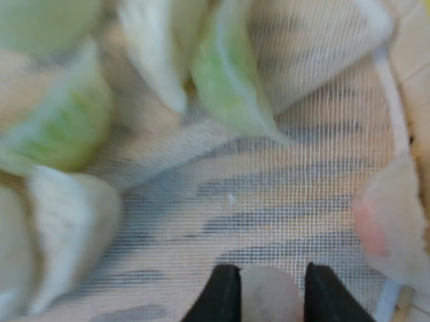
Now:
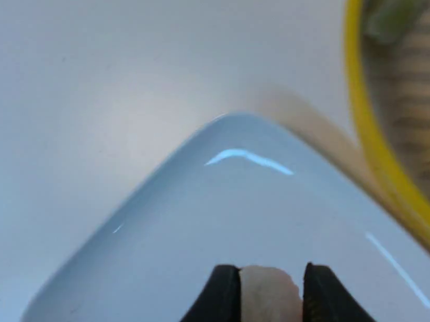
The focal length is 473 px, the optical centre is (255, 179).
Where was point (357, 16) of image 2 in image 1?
out of view
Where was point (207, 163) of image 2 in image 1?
out of view
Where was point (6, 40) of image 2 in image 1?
out of view
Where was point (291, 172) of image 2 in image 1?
out of view
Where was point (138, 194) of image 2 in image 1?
out of view
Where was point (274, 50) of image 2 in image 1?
out of view
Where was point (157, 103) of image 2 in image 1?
out of view
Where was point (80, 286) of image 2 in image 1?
out of view
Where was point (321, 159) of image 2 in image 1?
out of view
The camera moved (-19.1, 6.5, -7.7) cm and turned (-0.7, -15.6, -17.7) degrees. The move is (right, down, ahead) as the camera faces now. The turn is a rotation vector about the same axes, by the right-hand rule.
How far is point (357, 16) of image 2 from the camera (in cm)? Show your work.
Match in image 1: out of view, so can't triangulate
Depth ≈ 23.5 cm
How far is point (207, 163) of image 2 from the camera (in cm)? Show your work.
Match in image 1: out of view, so can't triangulate
Depth ≈ 30.4 cm
